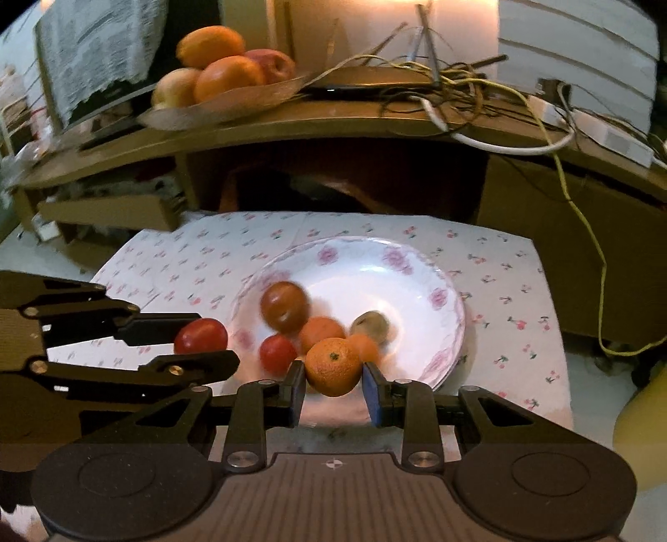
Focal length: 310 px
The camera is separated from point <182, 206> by 16.9 in.
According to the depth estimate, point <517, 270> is 10.9 in from the camera.
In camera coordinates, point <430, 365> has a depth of 7.9 in.
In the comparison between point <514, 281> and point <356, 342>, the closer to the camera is point <356, 342>.
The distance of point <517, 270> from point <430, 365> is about 6.3 in.
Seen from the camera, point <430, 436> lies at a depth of 2.6 in.
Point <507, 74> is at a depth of 16.0 in.
